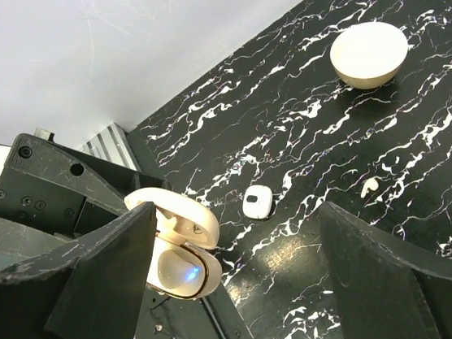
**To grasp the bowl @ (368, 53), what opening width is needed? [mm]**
117 millimeters

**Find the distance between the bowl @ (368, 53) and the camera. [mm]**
534 millimeters

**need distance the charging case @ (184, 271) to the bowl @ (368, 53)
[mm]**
517 millimeters

